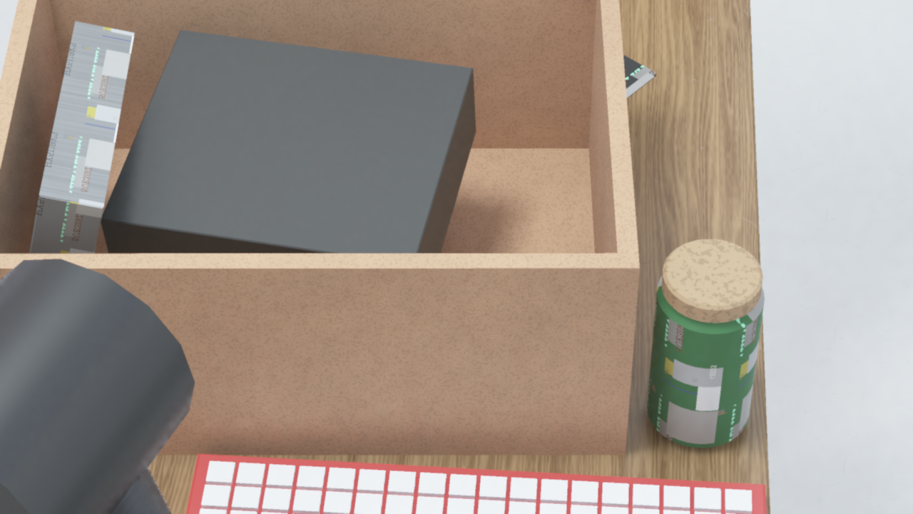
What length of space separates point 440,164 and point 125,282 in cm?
22.3

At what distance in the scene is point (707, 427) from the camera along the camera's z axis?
1.413 m

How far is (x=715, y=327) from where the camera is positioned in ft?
4.437

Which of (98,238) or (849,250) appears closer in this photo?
(98,238)

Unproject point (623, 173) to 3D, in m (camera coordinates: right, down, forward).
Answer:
(0.102, -0.051, 1.369)

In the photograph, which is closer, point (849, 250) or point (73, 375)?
point (73, 375)

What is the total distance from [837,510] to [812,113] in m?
0.665

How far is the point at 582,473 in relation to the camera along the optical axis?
1.421 m

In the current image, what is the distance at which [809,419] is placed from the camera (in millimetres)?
2576

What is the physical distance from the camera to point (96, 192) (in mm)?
1348

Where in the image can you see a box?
(293, 153)

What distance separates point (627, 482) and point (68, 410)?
58.0cm

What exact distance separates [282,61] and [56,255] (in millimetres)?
242

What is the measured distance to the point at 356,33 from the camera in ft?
5.109

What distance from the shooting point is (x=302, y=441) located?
1.423 m

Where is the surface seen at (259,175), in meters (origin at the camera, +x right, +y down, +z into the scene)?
(-0.125, -0.052, 1.421)

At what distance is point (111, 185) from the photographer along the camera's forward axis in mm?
1606
